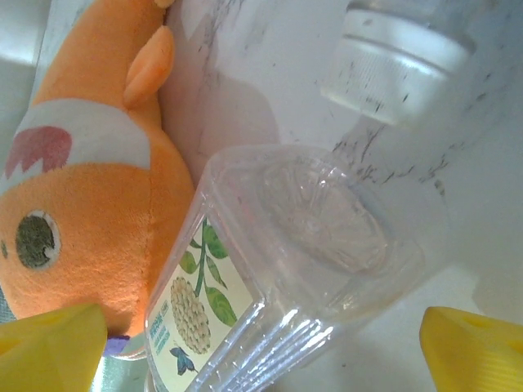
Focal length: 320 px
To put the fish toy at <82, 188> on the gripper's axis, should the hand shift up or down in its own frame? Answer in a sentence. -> Go up.
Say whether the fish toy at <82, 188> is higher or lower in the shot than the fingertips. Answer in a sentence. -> The fish toy at <82, 188> is higher in the shot.
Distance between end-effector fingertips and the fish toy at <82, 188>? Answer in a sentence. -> It's 8.7 cm.
